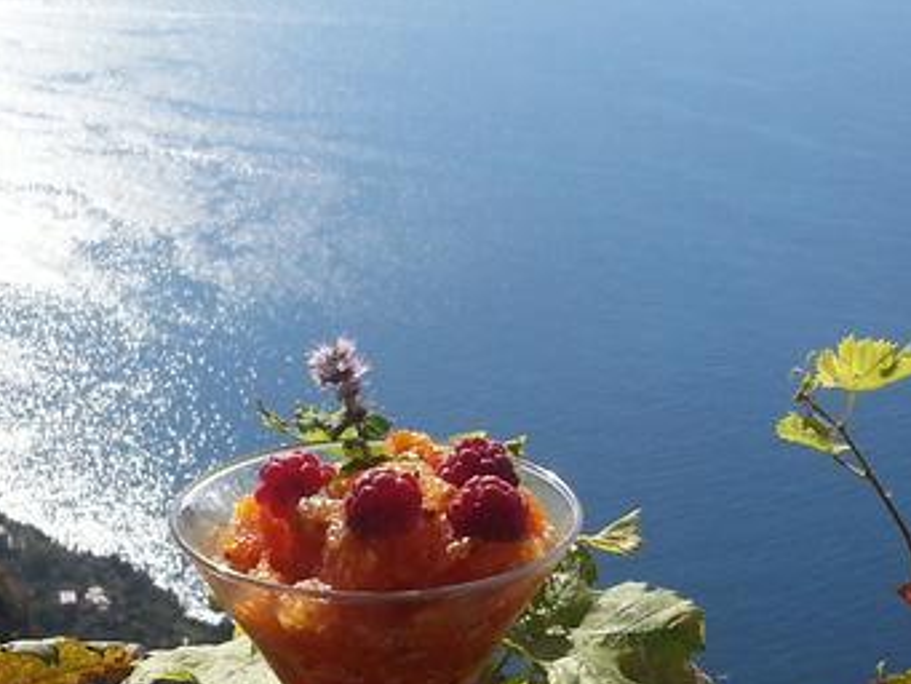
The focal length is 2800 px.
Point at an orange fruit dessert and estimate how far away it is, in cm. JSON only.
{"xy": [383, 578], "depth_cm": 69.3}
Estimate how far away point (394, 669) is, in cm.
70.3
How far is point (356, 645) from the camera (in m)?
0.696
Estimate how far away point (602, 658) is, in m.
0.757
